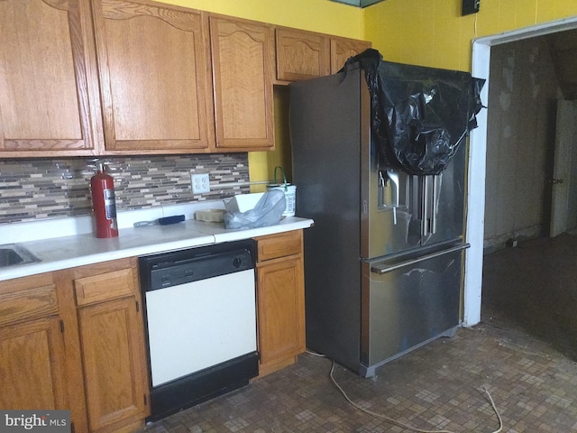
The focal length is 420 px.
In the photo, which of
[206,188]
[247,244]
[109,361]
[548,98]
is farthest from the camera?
[548,98]

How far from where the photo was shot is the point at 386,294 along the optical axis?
232 centimetres

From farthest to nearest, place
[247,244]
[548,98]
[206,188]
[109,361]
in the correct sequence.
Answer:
[548,98] → [206,188] → [247,244] → [109,361]

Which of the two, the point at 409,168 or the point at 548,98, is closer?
the point at 409,168

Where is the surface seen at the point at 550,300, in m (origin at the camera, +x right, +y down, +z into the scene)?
(2.06, 0.66, 3.33)

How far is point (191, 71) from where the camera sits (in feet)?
7.14

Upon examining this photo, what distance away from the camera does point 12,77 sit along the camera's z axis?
5.65ft

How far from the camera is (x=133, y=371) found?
1.87m

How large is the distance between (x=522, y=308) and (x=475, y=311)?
0.55 metres

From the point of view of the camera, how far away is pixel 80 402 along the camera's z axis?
1.74 metres

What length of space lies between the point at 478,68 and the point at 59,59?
228 centimetres

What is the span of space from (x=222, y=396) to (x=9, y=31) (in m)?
1.91

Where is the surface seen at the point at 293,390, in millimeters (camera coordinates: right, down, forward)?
(26, 914, 2232)

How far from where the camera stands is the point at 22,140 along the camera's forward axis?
5.80ft

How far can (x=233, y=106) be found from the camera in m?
2.33

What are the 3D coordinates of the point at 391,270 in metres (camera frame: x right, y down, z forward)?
(0.55, 0.28, 2.25)

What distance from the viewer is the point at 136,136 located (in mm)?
2055

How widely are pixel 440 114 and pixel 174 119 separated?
1.40 m

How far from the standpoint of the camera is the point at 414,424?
6.27ft

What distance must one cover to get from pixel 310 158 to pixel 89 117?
1.18 m

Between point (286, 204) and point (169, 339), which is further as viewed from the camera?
point (286, 204)

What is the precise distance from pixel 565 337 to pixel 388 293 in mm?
1325
